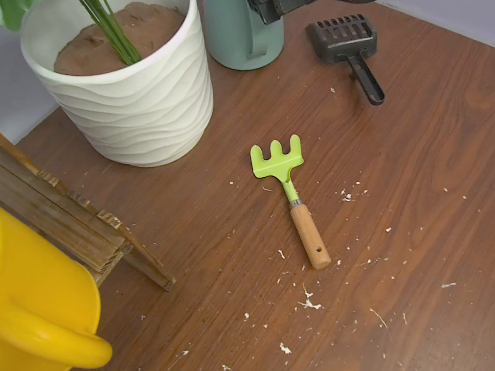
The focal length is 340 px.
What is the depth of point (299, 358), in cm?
39.0
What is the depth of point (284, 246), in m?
0.457
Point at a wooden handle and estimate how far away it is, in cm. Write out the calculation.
Position in the image: (306, 226)
Opposite edges: (296, 206), (324, 267)
Span in the image = sqrt((324 - 296)^2 + (267 - 206)^2) = 67 px
Physical span: about 8.5 cm
Distance from the camera = focal length * physical span / span in the image = 340 * 8.5 / 67 = 43.1 cm
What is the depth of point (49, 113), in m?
0.559
